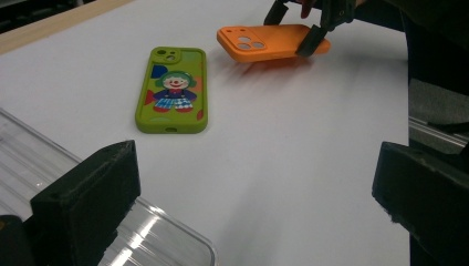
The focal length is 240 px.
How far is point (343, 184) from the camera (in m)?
0.24
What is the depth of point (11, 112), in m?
0.25
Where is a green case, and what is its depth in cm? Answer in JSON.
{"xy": [173, 92], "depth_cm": 27.8}
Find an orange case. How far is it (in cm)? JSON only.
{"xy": [270, 43], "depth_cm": 31.1}
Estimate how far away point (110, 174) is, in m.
0.07
